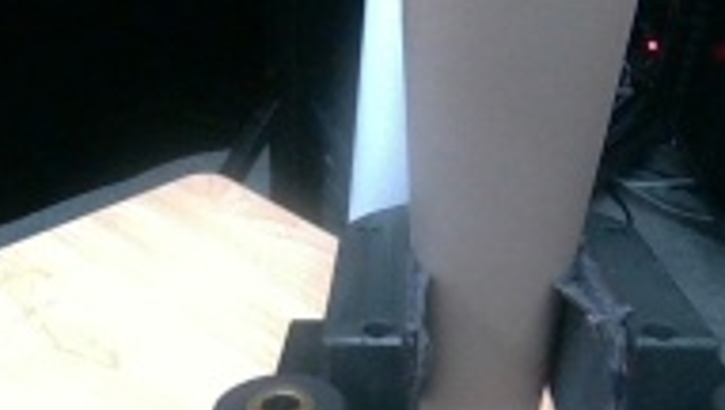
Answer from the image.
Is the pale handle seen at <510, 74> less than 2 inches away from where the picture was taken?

no

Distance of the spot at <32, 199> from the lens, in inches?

58.5

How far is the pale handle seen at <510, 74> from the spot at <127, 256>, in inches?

21.7

